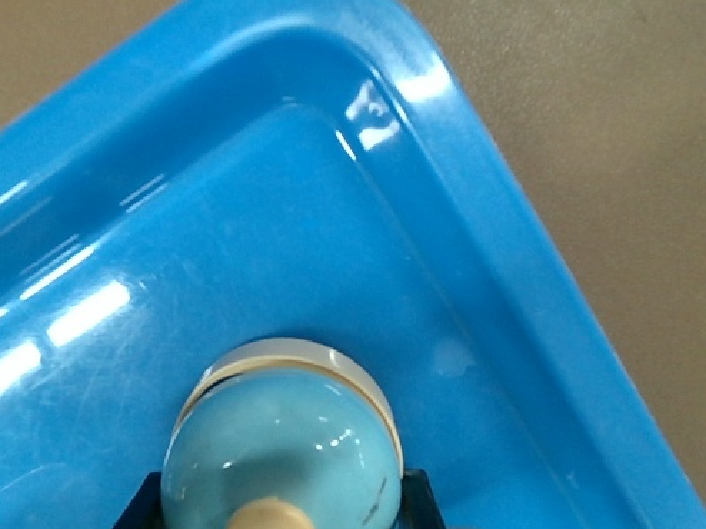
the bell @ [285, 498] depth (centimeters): 12
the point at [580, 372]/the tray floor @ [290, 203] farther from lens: tray floor @ [290, 203]
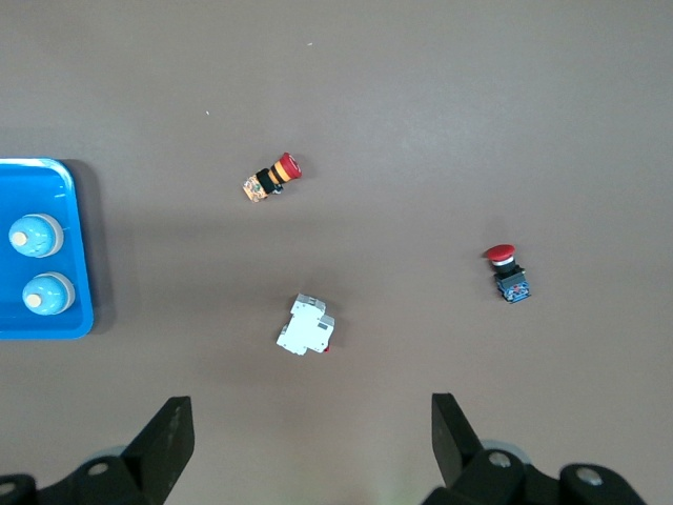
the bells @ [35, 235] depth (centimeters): 57
